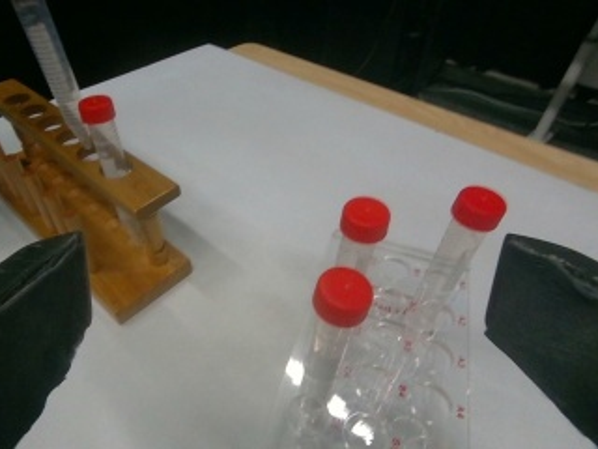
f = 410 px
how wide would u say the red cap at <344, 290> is 0.020 m
